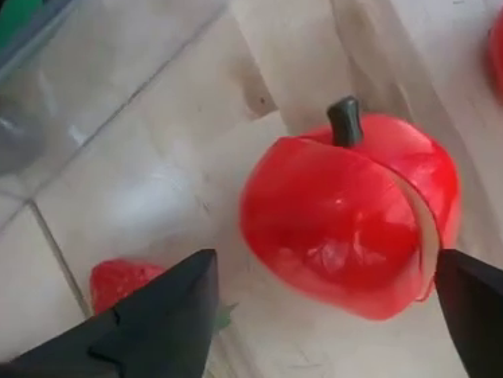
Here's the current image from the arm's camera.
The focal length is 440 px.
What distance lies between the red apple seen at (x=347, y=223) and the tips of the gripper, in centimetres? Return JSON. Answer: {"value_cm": 1.3}
